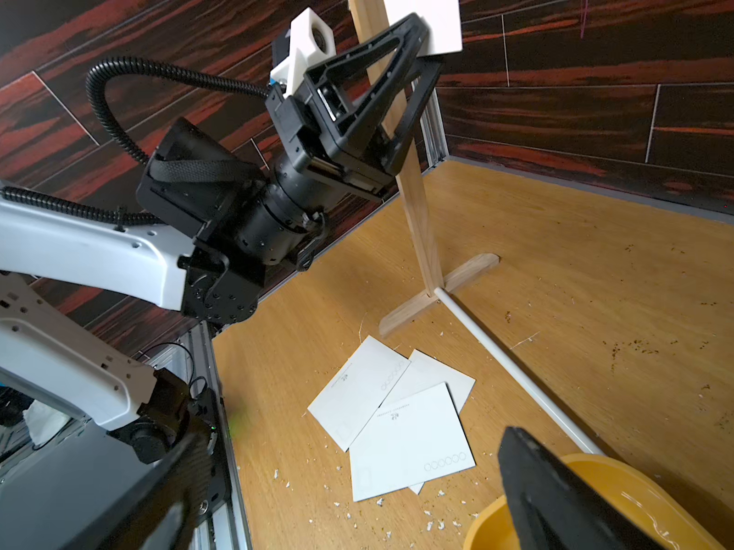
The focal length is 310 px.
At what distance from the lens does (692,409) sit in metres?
0.315

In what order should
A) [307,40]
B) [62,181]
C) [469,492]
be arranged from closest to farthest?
1. [307,40]
2. [469,492]
3. [62,181]

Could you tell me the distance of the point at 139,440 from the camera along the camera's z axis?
36.3 cm

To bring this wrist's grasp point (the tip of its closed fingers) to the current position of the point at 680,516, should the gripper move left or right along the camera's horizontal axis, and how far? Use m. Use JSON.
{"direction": "right", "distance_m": 0.230}

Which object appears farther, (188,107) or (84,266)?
(188,107)

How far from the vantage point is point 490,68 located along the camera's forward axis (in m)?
0.616

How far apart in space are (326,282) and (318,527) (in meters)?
0.394

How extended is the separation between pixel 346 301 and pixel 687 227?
510 millimetres

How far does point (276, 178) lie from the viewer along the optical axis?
0.227 metres

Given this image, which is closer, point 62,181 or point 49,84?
point 49,84

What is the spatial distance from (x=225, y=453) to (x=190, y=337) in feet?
1.087

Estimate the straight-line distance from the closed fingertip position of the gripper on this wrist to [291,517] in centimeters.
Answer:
36.2

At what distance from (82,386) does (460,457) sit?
1.328ft

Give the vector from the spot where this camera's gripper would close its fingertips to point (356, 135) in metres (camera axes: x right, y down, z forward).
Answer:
(-0.002, -0.130, 0.092)

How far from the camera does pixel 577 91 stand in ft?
1.683

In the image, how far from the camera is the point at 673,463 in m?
0.294

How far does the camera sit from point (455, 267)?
549 millimetres

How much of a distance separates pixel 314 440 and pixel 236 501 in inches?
4.88

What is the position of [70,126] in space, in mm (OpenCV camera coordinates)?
(-492, -230, 479)

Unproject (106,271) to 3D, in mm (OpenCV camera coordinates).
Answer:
(-203, -3, 227)

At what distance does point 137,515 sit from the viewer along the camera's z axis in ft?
0.220

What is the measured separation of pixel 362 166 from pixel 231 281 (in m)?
0.134

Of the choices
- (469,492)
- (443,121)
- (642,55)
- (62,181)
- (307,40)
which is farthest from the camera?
(443,121)

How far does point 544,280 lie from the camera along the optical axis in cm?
47.0

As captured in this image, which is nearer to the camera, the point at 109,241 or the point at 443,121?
the point at 109,241

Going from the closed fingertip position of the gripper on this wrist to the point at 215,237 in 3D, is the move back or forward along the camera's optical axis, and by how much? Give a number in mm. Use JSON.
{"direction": "forward", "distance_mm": 141}

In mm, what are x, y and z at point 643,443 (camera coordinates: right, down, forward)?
(261, 150, 310)
